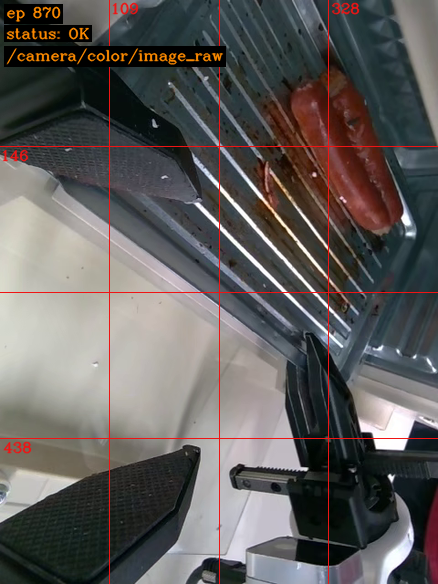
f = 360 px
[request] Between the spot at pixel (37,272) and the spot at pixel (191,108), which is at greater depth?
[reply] Looks like the spot at pixel (37,272).
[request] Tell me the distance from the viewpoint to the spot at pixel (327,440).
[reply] It's roughly 18.1 centimeters from the lens.
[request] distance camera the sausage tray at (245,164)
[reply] Depth: 18.0 centimeters.
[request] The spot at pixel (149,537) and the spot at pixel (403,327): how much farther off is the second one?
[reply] Roughly 20.3 centimeters farther from the camera.
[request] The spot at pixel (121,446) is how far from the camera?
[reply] Around 23.9 centimeters.
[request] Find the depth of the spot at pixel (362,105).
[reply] 20.4 centimeters or so.
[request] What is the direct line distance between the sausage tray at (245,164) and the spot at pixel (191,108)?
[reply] Straight line: 3.8 centimeters.
